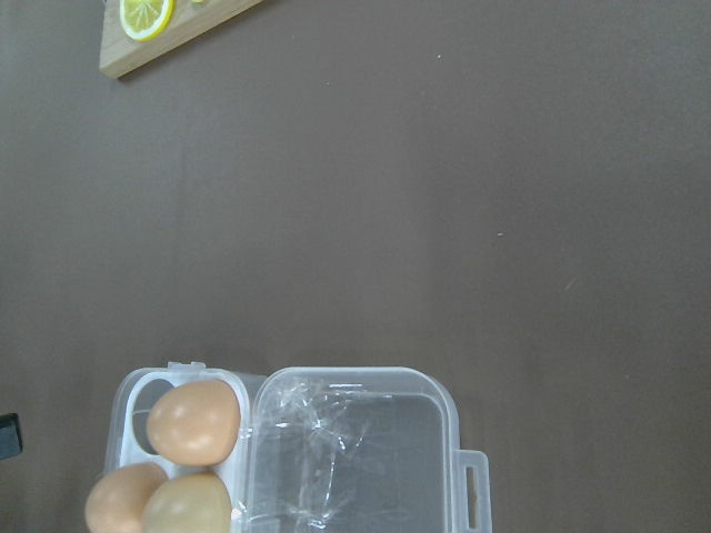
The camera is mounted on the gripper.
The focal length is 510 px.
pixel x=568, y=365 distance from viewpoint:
0.220m.
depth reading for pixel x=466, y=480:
0.220m.
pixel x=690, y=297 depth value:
0.203m.
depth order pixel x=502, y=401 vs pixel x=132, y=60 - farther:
Pixel x=132, y=60.
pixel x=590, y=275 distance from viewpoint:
0.224m.
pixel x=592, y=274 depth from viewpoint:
0.223m.
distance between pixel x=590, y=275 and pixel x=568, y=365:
0.040m.
